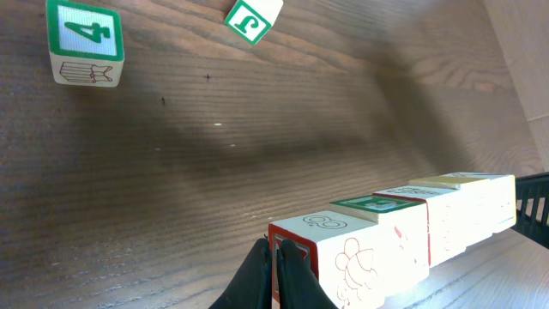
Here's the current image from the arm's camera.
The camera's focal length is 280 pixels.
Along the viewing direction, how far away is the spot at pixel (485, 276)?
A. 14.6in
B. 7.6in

A

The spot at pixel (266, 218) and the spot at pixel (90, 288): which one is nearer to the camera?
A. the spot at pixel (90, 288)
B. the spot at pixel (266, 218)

A

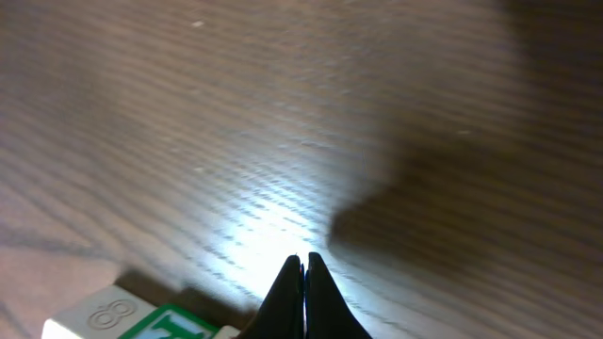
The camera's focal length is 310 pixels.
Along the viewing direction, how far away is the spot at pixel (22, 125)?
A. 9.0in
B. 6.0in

B

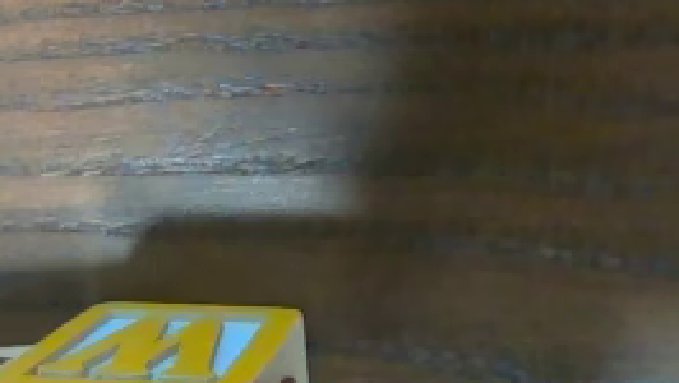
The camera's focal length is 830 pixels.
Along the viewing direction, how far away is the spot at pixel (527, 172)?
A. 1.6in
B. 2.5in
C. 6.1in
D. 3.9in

D

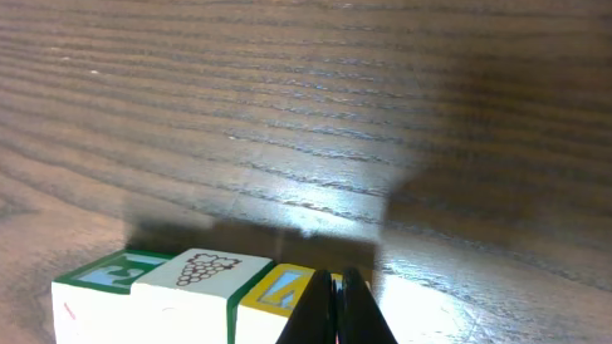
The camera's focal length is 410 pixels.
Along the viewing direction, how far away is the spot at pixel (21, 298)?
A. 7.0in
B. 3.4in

A

